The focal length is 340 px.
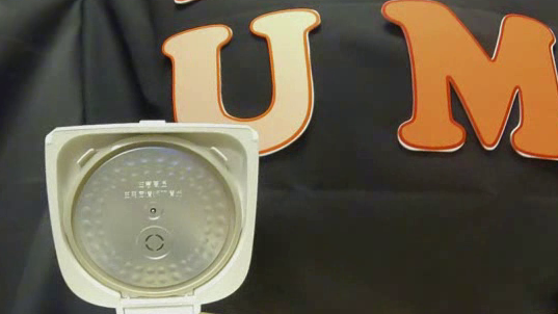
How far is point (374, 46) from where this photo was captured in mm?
537

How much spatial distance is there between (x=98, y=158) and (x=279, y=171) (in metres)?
0.337

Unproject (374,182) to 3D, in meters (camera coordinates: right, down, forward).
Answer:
(0.164, 0.044, 0.552)

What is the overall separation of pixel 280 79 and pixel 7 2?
76.2 cm

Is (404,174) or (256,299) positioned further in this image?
(256,299)

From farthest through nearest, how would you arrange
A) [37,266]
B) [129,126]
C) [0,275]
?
[37,266], [0,275], [129,126]

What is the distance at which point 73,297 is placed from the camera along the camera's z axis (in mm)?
600

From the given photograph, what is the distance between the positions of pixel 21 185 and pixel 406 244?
80.8cm

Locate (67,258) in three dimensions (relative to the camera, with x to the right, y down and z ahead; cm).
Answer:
(-24.4, 12.8, 31.0)

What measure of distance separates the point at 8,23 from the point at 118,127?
2.176 ft

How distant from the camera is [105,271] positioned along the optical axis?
1.098 ft

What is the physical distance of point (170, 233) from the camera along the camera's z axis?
1.188 ft

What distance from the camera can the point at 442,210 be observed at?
517 millimetres

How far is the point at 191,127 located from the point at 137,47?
0.580 m

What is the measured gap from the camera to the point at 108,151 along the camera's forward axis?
32.5cm

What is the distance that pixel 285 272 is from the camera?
619 millimetres

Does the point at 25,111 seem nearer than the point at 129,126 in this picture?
No

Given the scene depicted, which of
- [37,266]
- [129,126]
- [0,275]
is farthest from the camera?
[37,266]

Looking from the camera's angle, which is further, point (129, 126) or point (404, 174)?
point (404, 174)

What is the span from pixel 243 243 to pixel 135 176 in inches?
6.26

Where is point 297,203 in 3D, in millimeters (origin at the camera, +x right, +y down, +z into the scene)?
(35, 93, 593)

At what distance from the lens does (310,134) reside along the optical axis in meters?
0.577

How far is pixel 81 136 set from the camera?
0.309 m
